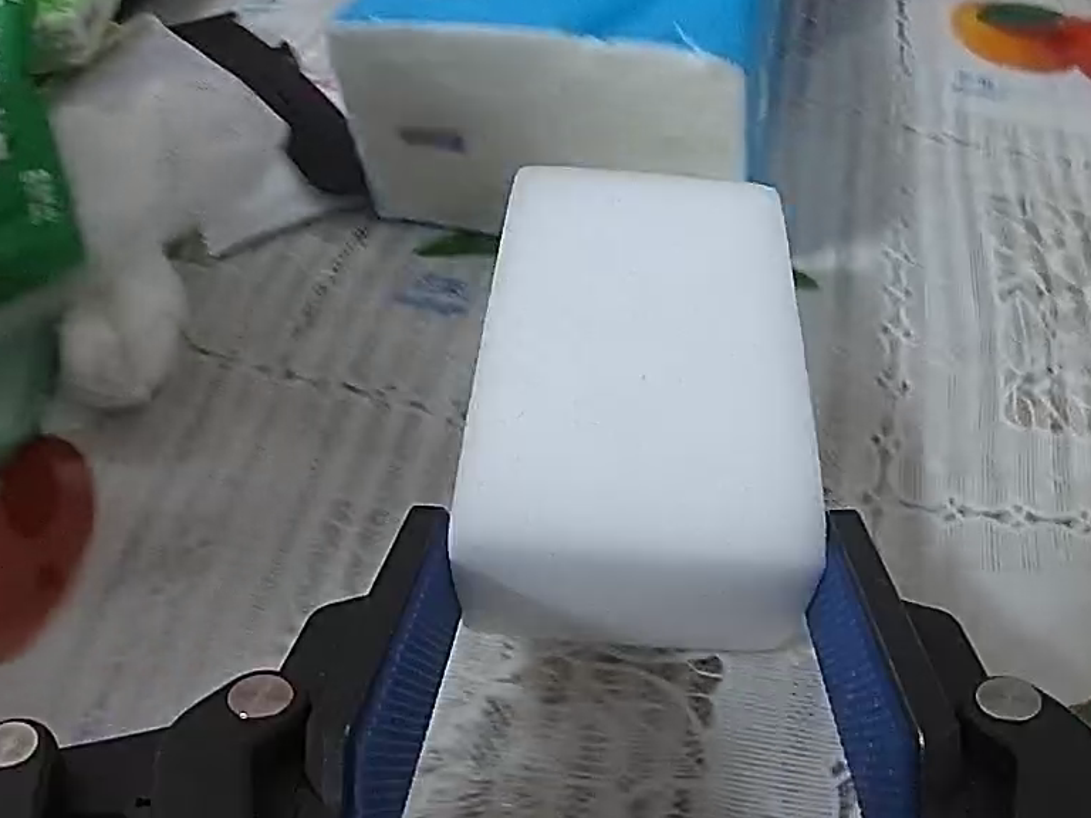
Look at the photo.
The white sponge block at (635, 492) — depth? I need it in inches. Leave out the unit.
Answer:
4.2
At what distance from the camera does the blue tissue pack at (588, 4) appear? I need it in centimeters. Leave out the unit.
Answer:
16.3
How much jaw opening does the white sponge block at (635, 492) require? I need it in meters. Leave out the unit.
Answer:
0.047
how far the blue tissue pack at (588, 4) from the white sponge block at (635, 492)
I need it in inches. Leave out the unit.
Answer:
3.9
